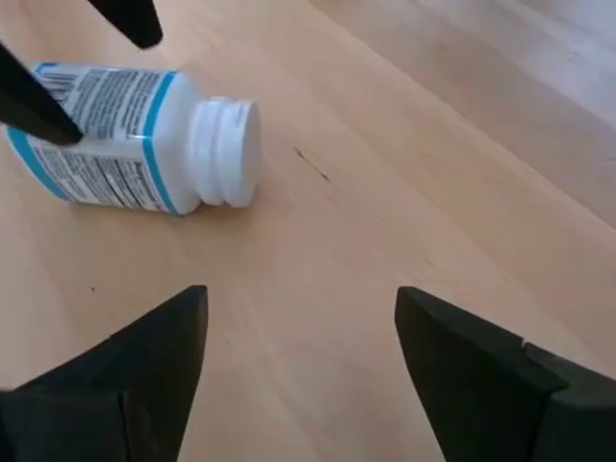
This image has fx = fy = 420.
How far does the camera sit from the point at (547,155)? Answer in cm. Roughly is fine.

19 cm.

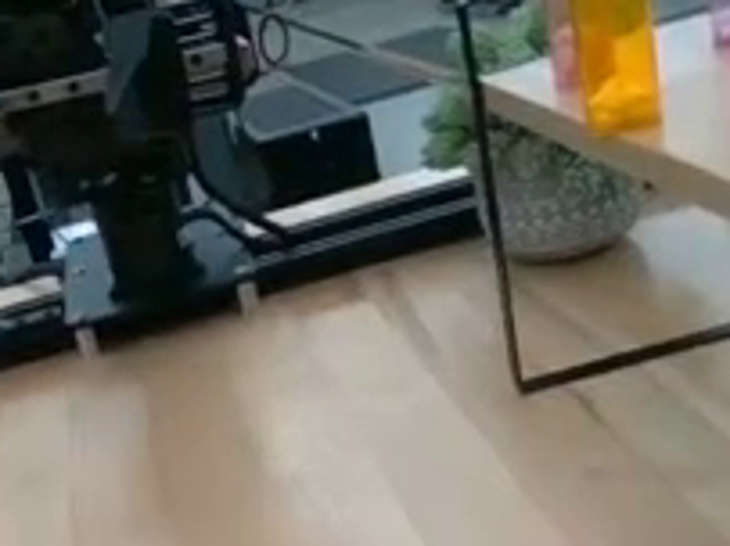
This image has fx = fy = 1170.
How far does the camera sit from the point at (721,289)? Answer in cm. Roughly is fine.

63 cm.

